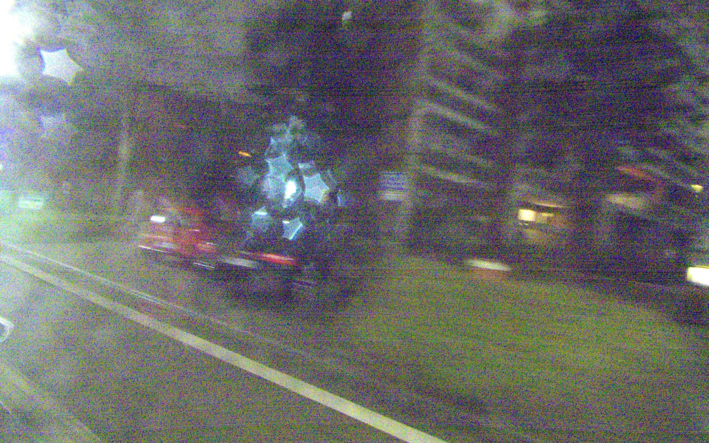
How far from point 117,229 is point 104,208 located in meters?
27.0

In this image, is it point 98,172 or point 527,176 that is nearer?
point 527,176

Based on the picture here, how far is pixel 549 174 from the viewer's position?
1893 centimetres

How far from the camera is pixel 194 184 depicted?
17.2m

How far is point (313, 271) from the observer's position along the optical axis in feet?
22.2

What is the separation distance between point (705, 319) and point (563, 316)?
7148 mm

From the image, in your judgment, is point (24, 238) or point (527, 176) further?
point (527, 176)

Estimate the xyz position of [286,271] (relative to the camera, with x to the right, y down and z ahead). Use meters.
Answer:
(-1.18, 0.65, 6.13)

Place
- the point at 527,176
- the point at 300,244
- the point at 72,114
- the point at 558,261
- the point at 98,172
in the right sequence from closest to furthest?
the point at 300,244 → the point at 558,261 → the point at 527,176 → the point at 72,114 → the point at 98,172

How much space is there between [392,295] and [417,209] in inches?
389

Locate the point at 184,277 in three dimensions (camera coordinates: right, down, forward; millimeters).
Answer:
(-3966, 1035, 8425)

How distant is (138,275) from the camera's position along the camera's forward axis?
7987 mm

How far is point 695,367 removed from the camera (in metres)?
5.63

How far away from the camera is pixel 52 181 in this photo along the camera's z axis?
38095mm

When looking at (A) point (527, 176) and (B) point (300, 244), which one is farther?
(A) point (527, 176)

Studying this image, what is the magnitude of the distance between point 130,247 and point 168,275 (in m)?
5.42

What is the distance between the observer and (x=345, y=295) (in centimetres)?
840

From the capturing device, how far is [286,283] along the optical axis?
20.0ft

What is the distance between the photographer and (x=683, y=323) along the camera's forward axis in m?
9.00

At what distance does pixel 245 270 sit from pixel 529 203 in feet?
63.5

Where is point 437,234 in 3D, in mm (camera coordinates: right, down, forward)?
(3083, 117, 13866)

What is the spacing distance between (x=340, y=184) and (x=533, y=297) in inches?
434

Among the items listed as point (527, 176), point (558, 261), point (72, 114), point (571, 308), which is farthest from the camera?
point (72, 114)
